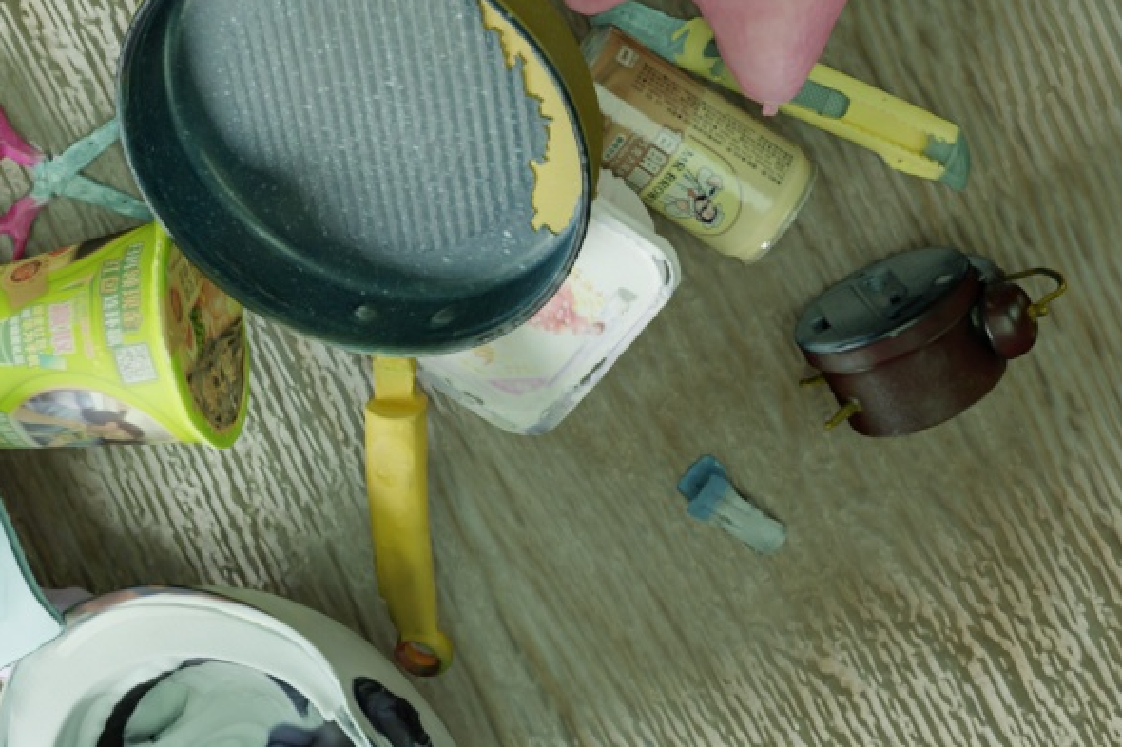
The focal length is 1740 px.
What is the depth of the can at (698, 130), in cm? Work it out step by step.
Opposite edges: (584, 57), (805, 202)
Real span ≈ 11.8 cm
Apparent span = sqrt((805 - 584)^2 + (202 - 57)^2) = 264 px
Depth = focal length * real span / apparent span = 1740 * 11.8 / 264 = 77.8 cm
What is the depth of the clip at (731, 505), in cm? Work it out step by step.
Opposite edges: (686, 469), (774, 553)
Real span ≈ 5.8 cm
Apparent span = sqrt((774 - 686)^2 + (553 - 469)^2) = 122 px
Depth = focal length * real span / apparent span = 1740 * 5.8 / 122 = 82.7 cm
